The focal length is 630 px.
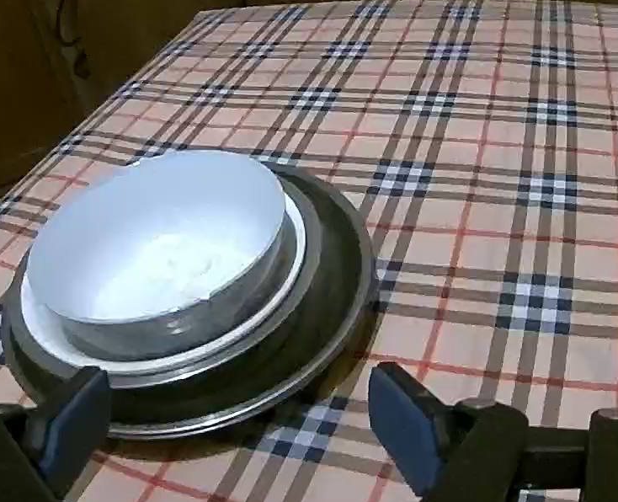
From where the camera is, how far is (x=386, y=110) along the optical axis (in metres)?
0.486

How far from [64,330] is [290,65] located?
38.2 centimetres

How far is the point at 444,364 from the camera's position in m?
0.300

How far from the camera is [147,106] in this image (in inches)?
21.64

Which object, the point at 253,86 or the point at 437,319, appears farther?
the point at 253,86

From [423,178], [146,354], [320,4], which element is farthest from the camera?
[320,4]

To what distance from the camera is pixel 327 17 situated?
657mm

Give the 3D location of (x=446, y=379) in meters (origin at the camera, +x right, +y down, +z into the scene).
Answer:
(0.067, 0.061, 0.294)

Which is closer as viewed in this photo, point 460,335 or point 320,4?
point 460,335

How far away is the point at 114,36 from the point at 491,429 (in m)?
1.100

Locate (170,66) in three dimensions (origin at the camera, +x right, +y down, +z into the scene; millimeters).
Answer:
(-140, -189, 617)

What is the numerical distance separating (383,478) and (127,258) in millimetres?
181

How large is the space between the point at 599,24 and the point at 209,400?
0.525 meters

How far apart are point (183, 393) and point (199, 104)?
34.1 centimetres

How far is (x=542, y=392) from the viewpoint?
276 millimetres

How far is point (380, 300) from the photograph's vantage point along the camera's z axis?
0.341 metres

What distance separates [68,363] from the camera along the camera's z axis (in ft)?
0.868

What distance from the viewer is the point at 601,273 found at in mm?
322

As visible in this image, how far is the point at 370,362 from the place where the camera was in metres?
0.309

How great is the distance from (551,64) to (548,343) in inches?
12.19

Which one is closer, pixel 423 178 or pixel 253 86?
pixel 423 178

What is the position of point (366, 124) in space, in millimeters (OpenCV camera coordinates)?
(45, -97, 477)

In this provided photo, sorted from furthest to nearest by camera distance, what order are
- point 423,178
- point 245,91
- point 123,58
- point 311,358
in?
point 123,58 → point 245,91 → point 423,178 → point 311,358
